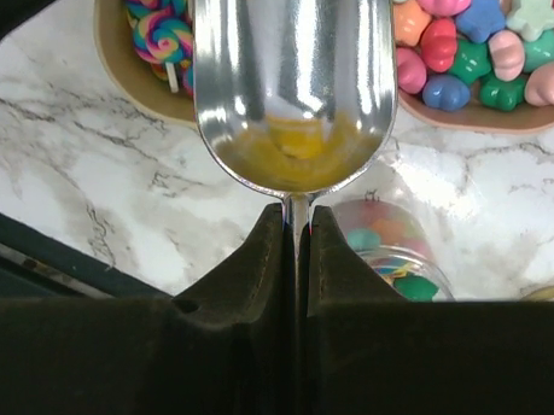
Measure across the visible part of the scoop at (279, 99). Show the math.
Physical span ≈ 5.7 cm
Opposite edges: (196, 99), (395, 99)
Apparent span = 395 - 196 = 199 px
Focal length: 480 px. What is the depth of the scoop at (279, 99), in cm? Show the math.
Distance from the camera = focal length · physical span / apparent span = 480 · 5.7 / 199 = 13.7 cm
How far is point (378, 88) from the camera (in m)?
0.133
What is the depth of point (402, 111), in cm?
25.2
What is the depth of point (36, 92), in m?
0.248
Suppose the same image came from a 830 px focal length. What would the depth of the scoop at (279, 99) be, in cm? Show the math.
Distance from the camera = focal length · physical span / apparent span = 830 · 5.7 / 199 = 23.8 cm
